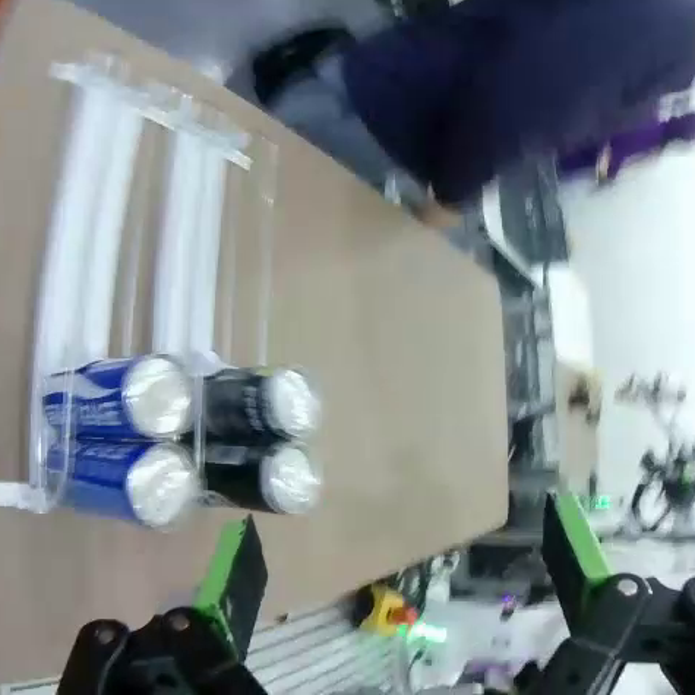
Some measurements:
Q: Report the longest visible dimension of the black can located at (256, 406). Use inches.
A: About 3.6in
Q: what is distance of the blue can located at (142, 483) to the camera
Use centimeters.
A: About 27.7cm
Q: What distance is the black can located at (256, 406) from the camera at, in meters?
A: About 0.377m
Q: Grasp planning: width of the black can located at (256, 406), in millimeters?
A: About 55mm
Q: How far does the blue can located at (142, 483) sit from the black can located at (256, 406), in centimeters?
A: About 11.6cm
